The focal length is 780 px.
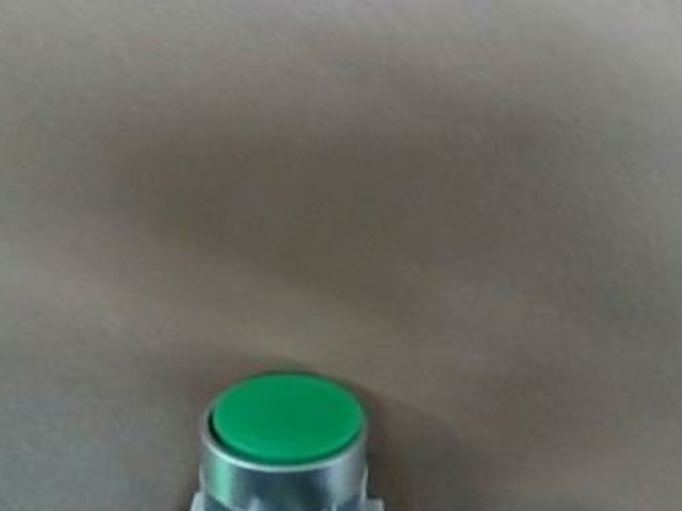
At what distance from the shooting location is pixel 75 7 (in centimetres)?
11.6

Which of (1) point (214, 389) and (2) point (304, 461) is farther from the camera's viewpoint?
(1) point (214, 389)

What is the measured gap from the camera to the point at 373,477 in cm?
14.6

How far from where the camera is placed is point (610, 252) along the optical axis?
129 millimetres

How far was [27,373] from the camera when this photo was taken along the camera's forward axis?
0.14 metres

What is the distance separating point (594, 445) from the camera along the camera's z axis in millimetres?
143

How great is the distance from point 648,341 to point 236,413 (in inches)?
2.82

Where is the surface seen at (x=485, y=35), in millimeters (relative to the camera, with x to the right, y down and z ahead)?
(21, -32, 117)

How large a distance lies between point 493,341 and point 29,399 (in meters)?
0.08

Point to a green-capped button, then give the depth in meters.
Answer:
[280,505], 0.118 meters

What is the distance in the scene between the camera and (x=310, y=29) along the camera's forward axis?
11.7 cm

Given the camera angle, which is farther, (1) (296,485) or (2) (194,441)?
(2) (194,441)

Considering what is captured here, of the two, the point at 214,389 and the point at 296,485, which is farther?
the point at 214,389

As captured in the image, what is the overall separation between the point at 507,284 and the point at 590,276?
0.045 feet

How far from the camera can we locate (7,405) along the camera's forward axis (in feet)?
0.46

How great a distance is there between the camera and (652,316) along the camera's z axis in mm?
133

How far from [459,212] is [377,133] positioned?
0.061 feet

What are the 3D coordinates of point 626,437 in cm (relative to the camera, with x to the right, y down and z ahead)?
(5.3, 3.4, 14.2)
